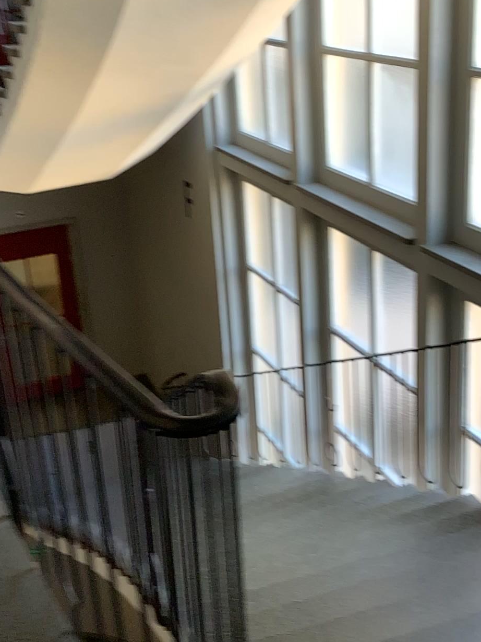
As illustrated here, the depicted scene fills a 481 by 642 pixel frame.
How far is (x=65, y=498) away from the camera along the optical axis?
2.33 meters

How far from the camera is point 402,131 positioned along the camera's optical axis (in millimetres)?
4491

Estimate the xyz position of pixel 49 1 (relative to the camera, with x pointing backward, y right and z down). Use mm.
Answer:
(-4221, -982, -1640)

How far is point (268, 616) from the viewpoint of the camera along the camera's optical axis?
2860 mm

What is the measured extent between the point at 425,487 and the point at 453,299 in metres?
1.07

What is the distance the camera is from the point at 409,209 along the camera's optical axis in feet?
15.3

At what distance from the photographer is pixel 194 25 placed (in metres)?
4.59

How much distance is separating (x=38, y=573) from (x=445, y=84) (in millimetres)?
3167

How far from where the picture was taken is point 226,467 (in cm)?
149

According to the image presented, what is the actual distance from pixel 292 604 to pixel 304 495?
6.20ft

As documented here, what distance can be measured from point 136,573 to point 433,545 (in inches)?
64.5

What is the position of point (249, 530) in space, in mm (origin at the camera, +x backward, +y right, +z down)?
(-4210, 49, 1019)

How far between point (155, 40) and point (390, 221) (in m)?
1.72

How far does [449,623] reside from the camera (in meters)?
2.38

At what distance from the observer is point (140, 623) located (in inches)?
63.1

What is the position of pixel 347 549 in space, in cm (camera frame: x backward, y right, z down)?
(-357, 45, 95)

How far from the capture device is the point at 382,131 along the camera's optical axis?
4619 millimetres
